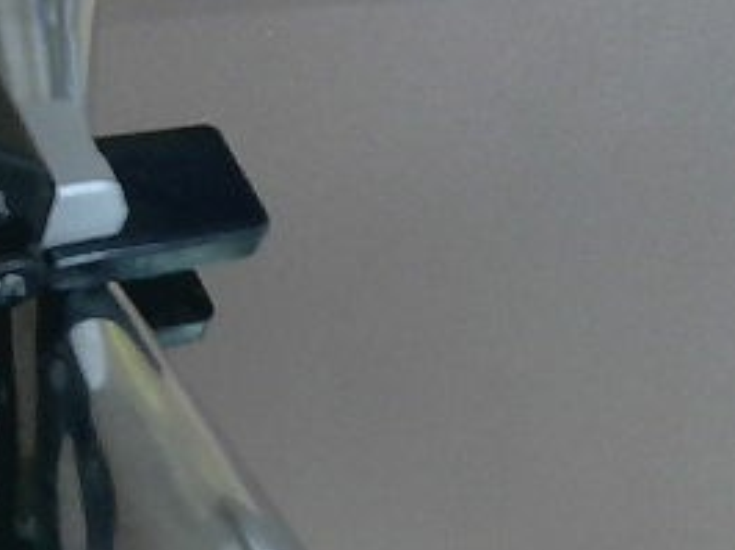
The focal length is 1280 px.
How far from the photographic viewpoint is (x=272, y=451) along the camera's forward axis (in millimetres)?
515

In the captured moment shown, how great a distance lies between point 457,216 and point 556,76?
0.061 metres

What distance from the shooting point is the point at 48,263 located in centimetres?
16.5

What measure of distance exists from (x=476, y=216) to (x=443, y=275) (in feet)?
0.085

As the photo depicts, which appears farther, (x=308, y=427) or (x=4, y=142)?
(x=308, y=427)

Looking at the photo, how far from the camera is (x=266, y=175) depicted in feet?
1.470

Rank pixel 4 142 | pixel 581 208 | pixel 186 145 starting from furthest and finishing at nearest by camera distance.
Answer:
pixel 581 208 → pixel 186 145 → pixel 4 142

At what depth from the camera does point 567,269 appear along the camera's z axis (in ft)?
1.663

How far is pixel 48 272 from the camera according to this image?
0.542 feet

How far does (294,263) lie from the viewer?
0.470m

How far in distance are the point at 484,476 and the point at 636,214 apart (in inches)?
5.14

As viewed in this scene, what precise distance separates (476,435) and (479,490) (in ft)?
0.105

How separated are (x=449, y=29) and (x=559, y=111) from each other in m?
0.056

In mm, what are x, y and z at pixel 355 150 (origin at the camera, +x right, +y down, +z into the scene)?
(-5, -43, 454)

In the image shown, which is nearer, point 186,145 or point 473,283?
point 186,145

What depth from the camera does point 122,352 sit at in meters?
0.164

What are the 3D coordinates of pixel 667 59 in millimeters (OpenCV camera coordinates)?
(104, -75, 470)

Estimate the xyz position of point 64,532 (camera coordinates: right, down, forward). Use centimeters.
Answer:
(-3.5, 3.0, 14.3)

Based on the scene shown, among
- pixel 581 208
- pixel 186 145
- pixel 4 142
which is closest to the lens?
pixel 4 142

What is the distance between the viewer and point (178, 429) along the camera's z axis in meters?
0.156

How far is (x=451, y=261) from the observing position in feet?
1.608

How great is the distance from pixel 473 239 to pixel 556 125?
5.1 cm
